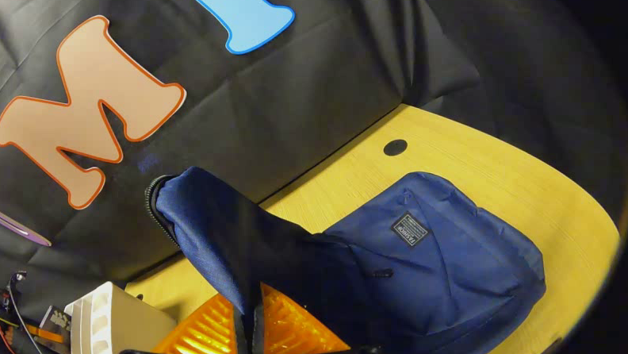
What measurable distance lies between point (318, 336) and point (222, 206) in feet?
0.343

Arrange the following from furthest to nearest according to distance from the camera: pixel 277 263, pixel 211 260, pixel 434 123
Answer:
1. pixel 434 123
2. pixel 277 263
3. pixel 211 260

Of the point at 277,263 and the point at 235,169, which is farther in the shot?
the point at 235,169

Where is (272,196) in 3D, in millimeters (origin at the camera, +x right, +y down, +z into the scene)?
(-100, 54, 608)

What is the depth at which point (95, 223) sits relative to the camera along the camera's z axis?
0.405m

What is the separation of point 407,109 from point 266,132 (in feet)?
1.352

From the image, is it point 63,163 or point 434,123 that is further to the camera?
point 434,123

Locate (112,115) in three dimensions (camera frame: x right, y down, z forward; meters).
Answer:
(-0.364, -0.135, 0.347)

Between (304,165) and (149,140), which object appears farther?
(304,165)

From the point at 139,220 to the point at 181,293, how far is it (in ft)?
0.703

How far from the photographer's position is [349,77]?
53.9 cm

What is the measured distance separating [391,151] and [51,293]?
3.672 ft

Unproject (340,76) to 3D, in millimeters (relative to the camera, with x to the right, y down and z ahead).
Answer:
(70, -251, 528)

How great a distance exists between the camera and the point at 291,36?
0.442 meters

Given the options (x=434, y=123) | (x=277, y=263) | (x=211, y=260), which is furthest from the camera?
(x=434, y=123)

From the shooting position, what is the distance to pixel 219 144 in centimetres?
47.4

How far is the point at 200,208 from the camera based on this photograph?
0.127 metres

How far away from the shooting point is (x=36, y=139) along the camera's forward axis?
10.53 inches

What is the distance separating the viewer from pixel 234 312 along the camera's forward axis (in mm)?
100

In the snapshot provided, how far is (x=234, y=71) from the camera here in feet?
1.400

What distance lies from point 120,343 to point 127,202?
0.336 meters

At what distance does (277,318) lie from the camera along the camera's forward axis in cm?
10.0

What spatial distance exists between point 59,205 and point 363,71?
787mm
